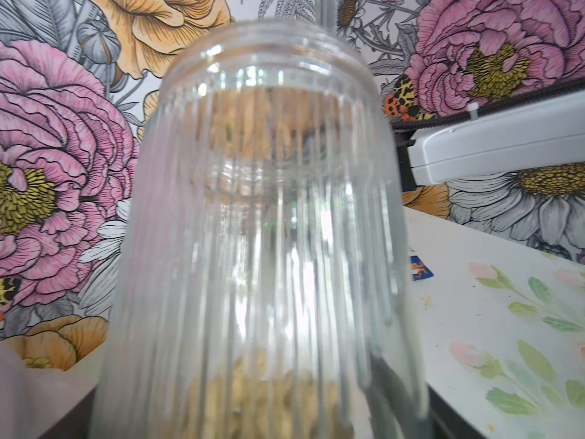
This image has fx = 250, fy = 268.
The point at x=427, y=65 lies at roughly 57.0 centimetres from the camera.
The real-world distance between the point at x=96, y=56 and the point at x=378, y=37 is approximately 58.7 centimetres.
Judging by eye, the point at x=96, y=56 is 31.1 centimetres from the camera.
